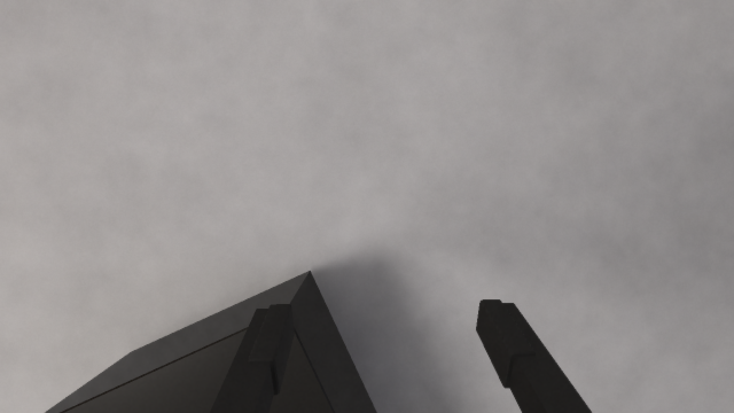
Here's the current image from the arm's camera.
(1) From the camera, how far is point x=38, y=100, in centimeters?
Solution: Its depth is about 23.4 cm.
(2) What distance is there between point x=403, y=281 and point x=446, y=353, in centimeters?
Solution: Looks like 6.7 cm.
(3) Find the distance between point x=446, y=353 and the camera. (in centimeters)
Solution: 25.0 cm or so.
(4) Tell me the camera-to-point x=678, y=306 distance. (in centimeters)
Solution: Depth: 25.3 cm.
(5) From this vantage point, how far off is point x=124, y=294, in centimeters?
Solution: I'd say 24.2 cm.
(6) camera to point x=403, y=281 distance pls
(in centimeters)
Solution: 24.7 cm from the camera.
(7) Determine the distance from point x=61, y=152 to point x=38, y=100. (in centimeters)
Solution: I'd say 4.0 cm.
